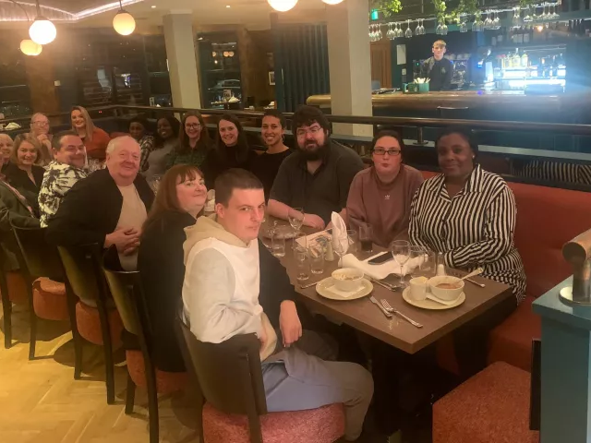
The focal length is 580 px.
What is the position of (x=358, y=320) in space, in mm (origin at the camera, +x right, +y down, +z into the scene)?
(229, 359, 2110)

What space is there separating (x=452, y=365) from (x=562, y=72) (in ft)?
21.8

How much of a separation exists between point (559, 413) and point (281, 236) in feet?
5.83

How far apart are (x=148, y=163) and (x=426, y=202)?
3728 mm

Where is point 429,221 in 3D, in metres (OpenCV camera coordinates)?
(0.68, 0.00, 2.95)

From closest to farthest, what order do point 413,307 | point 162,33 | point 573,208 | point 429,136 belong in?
point 413,307, point 573,208, point 429,136, point 162,33

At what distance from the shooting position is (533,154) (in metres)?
3.17

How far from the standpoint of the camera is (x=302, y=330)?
8.37 ft

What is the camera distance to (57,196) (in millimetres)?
3603

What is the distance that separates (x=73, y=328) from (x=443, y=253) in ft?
7.09

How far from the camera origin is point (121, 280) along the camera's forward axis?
2.34m

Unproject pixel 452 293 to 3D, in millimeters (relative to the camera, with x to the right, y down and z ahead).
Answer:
(577, 263, 2141)

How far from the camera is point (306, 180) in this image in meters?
3.87

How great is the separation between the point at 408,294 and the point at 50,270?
2.25 m

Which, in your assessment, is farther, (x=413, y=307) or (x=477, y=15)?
(x=477, y=15)

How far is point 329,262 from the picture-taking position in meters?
2.73

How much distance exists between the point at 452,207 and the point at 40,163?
3742mm

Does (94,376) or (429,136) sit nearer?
(94,376)

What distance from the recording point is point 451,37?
33.3ft

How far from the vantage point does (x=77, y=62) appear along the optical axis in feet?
41.0

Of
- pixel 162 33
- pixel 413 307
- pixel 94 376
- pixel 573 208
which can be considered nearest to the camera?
pixel 413 307

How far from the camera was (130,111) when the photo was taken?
403 inches

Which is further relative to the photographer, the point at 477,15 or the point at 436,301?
the point at 477,15
